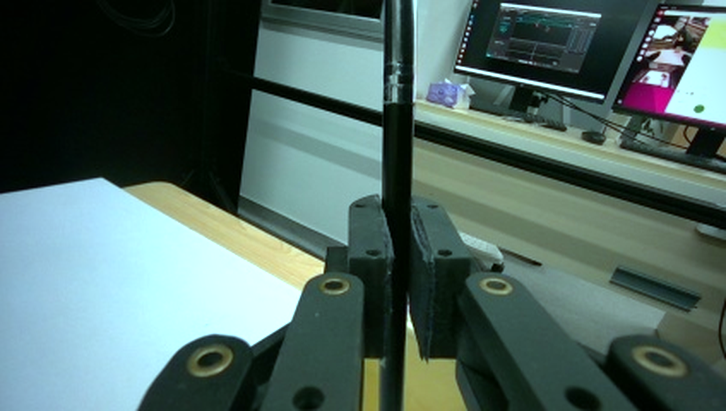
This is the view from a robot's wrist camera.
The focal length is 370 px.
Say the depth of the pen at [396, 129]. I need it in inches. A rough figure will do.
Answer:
About 4 inches.
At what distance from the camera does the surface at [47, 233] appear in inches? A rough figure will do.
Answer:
I'd estimate 16 inches.
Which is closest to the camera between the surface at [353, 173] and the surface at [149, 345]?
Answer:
Should be the surface at [149, 345].
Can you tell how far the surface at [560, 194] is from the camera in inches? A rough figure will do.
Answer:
I'd say 46 inches.
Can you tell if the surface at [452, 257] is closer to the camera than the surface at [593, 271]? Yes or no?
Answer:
Yes.
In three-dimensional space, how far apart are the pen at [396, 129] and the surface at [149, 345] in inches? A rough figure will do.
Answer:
Around 12 inches, point to point.
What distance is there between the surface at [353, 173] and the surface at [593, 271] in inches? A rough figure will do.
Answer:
I'd say 36 inches.
